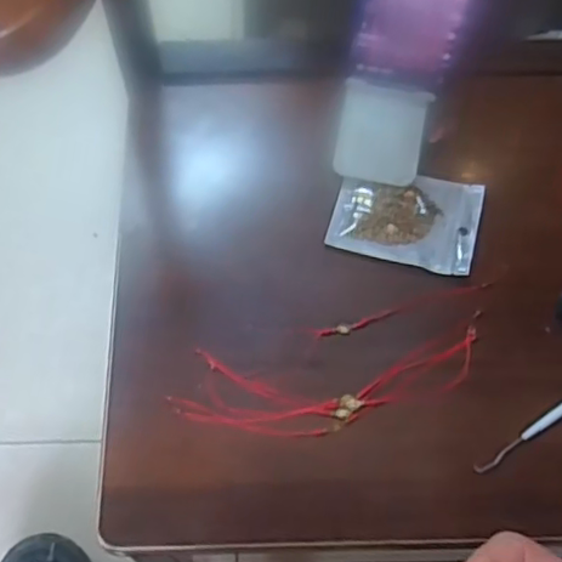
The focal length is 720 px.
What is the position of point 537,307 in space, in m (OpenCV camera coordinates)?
(0.181, 0.019, 0.516)

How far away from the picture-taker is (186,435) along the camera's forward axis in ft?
1.526

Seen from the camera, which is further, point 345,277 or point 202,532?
point 345,277

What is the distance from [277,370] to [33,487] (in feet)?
1.505

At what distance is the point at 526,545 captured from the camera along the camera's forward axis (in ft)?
0.954

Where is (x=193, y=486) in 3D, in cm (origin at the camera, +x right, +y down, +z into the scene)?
(-5.5, 13.0, 45.1)

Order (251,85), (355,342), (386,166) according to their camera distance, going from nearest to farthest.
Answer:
(355,342) < (386,166) < (251,85)

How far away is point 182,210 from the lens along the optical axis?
0.559m

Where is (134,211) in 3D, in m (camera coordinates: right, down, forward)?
(-0.113, -0.053, 0.553)

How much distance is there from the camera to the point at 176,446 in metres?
0.463

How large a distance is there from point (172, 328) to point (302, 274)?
0.336 ft

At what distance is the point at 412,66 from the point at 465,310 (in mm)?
179

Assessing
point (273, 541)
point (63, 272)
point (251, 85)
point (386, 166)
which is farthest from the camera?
point (63, 272)

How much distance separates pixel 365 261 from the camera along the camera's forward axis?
1.760 feet

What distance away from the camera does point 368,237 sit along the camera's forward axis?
0.540m

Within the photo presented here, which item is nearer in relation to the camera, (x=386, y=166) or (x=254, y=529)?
(x=254, y=529)

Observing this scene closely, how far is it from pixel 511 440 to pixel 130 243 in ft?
0.988

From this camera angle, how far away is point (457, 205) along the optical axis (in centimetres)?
55.6

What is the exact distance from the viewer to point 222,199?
57.0 cm

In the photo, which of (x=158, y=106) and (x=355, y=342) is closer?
(x=355, y=342)

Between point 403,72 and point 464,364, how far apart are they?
21.4 centimetres

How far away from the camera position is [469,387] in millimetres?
486

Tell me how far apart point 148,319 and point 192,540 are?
6.03 inches
